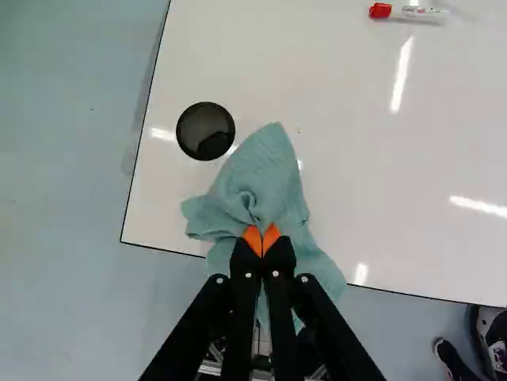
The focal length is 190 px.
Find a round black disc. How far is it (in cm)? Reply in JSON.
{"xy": [204, 131], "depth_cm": 28.9}
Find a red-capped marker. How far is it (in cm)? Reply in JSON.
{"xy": [407, 12], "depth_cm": 27.4}
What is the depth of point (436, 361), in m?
1.02
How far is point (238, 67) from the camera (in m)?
0.29
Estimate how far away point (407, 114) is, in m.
0.29
